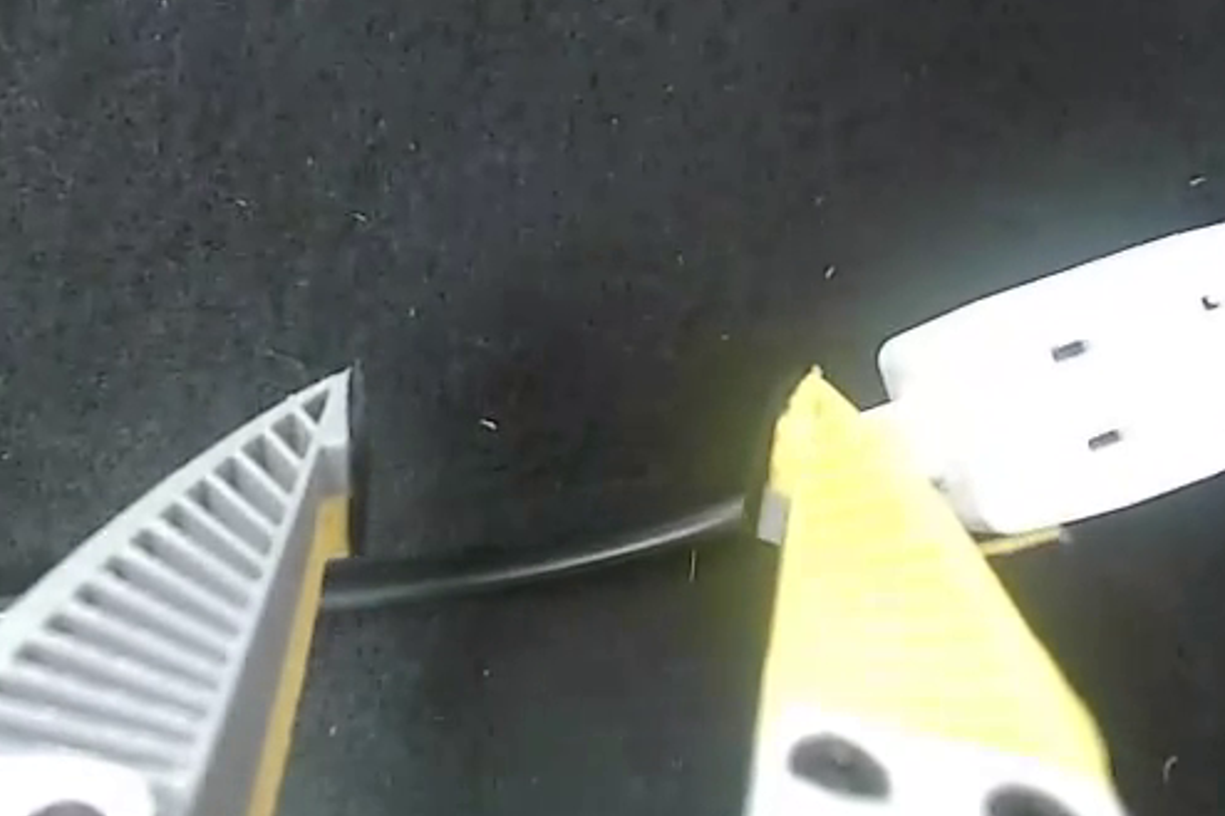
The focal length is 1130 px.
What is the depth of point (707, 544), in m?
0.152
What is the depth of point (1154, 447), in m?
0.139
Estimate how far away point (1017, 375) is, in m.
0.142
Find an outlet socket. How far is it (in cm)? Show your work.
Location: (1089, 388)
Endpoints: (1066, 272), (1143, 500)
Apparent size = √((1143 − 1066)² + (500 − 272)²) = 241 px
Real size ≈ 2.9 cm
Distance from the camera = focal length × real size / apparent size = 1130 × 2.9 / 241 = 13.6 cm
